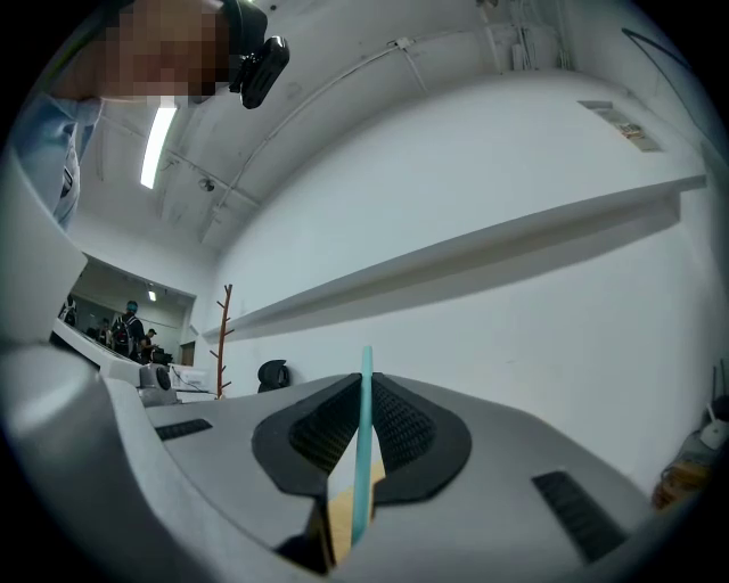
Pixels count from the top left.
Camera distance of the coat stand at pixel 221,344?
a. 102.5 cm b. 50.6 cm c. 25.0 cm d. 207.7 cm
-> a. 102.5 cm
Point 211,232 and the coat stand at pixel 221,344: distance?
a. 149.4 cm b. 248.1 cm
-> b. 248.1 cm
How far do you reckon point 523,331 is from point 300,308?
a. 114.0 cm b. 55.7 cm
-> a. 114.0 cm
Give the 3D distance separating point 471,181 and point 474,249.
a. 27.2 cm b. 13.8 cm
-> a. 27.2 cm
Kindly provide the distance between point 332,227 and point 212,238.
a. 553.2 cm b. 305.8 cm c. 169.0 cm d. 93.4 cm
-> b. 305.8 cm
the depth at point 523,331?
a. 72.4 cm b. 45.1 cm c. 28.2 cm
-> b. 45.1 cm
